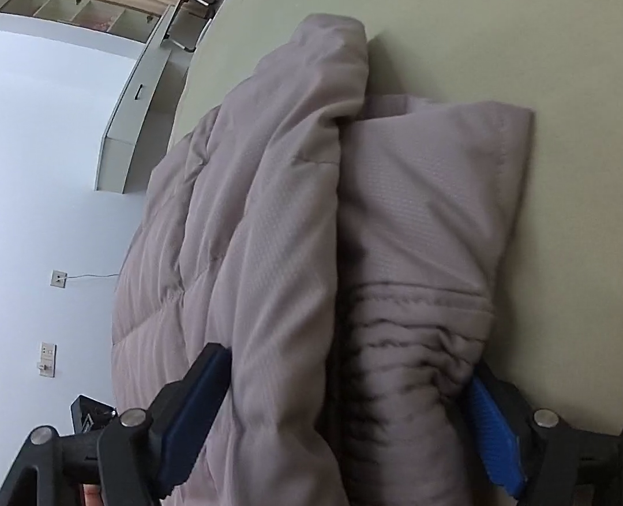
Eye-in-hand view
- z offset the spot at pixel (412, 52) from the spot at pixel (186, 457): 80 millimeters
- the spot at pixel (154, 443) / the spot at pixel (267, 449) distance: 29 millimeters
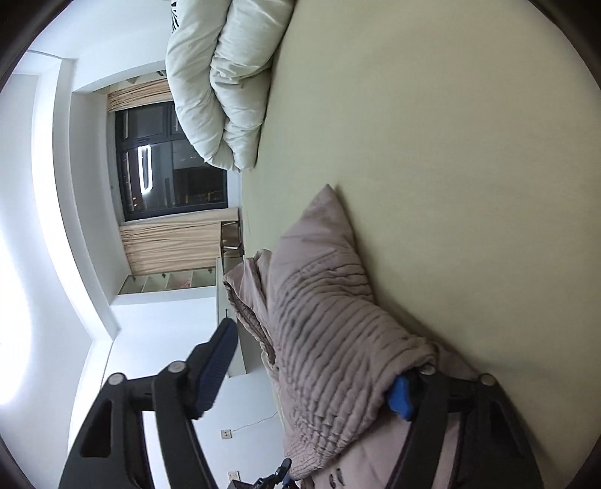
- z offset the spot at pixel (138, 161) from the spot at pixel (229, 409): 593 millimeters
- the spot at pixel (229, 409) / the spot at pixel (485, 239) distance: 2120 millimeters
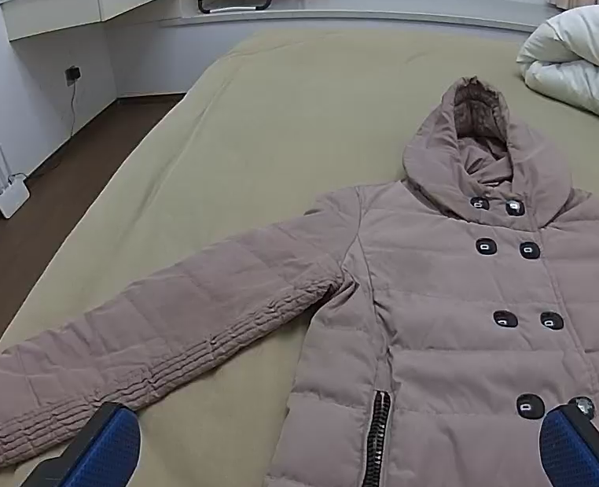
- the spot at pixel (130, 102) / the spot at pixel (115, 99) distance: 93 millimeters
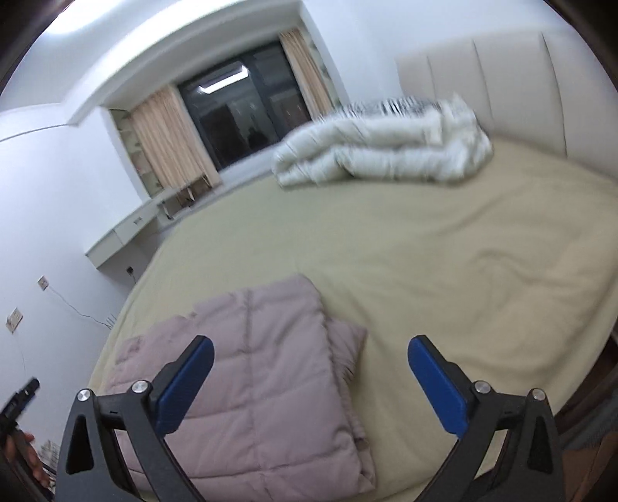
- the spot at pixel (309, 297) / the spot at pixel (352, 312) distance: 72 millimeters
